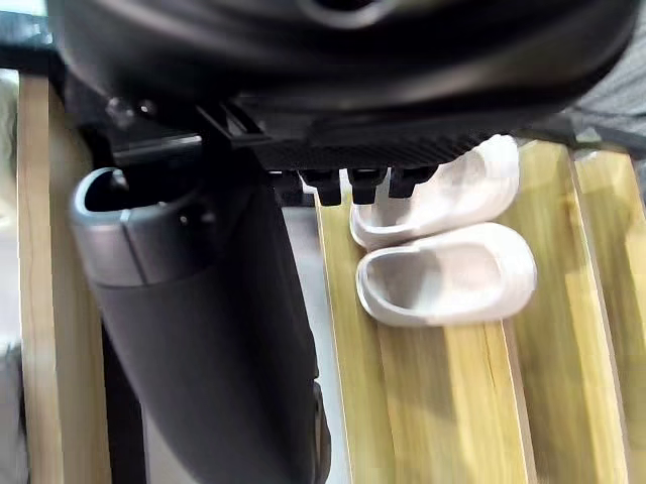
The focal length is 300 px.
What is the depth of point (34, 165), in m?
0.153
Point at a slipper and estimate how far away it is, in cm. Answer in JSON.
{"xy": [427, 284], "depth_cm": 28.5}
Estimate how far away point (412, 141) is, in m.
0.064
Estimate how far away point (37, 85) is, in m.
0.152
